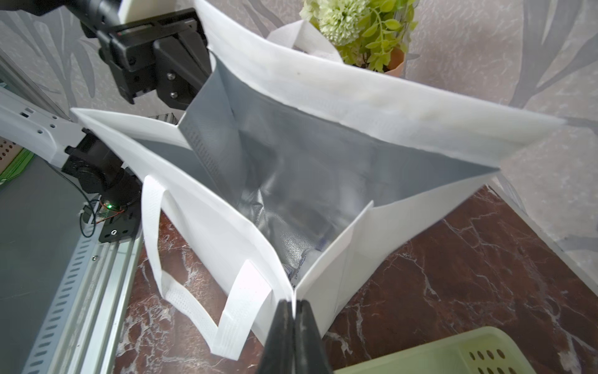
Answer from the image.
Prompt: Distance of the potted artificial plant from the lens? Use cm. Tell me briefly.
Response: The potted artificial plant sits 27.7 centimetres from the camera.

